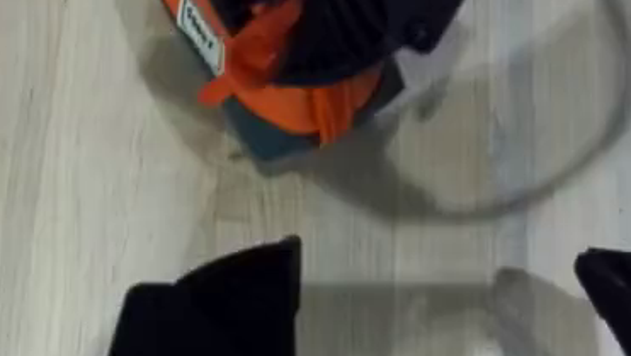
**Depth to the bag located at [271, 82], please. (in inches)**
I'd estimate 8.5in.

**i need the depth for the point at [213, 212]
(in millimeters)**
Roughly 315mm from the viewpoint.

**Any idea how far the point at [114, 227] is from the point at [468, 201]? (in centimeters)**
About 18.1cm.

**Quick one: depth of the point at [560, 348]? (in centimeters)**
Maybe 29.4cm.

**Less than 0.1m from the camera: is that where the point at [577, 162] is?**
No

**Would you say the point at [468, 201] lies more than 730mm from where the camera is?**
No

